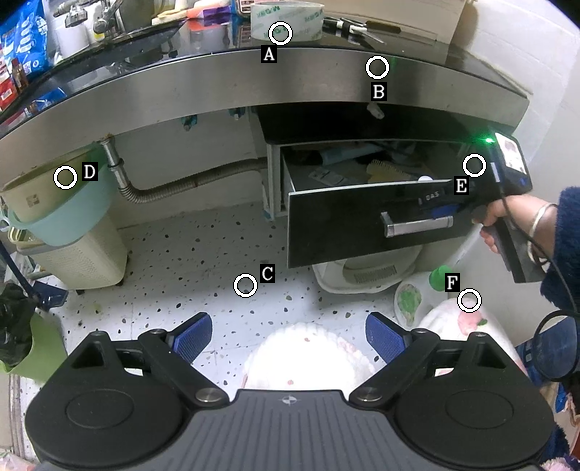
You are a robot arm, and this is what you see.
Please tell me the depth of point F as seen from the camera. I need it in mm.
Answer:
368 millimetres
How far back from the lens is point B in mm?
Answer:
247 millimetres
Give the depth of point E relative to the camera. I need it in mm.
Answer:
494 millimetres
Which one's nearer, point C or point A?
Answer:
point A
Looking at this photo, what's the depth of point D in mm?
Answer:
424 millimetres
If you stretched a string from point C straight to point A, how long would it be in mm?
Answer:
779 millimetres
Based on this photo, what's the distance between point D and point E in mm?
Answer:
929 millimetres
